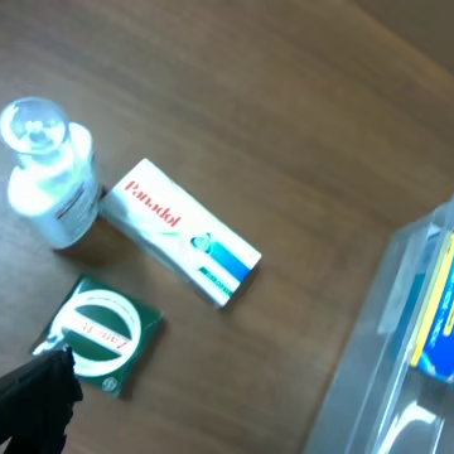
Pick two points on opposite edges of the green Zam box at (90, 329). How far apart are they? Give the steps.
True size ≈ 6.0 cm
Edges: (58, 312), (139, 356)
Size in pixels = √((139 − 58)² + (356 − 312)²) = 92 px
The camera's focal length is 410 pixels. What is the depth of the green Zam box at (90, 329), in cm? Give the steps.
Depth = focal length × true size / size in pixels = 410 × 6.0 / 92 = 26.7 cm
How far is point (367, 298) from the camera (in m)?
0.370
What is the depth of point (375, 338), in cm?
31.8
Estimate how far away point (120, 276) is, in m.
0.311
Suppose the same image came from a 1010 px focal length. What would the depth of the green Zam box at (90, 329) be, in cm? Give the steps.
Depth = focal length × true size / size in pixels = 1010 × 6.0 / 92 = 65.9 cm
